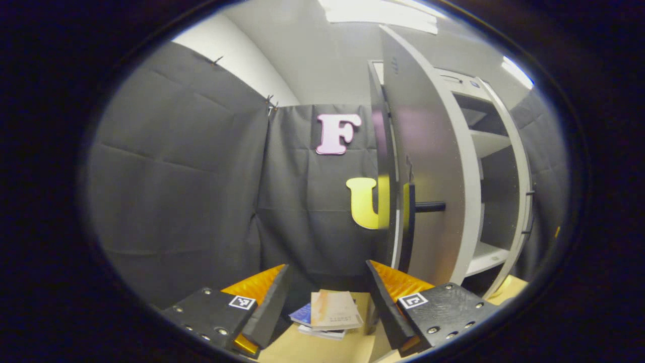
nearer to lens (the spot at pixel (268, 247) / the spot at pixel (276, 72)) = the spot at pixel (268, 247)
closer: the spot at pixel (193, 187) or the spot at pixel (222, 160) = the spot at pixel (193, 187)
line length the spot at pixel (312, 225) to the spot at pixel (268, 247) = 301 mm
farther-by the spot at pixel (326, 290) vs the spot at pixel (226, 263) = 163 mm
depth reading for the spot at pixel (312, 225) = 805 mm
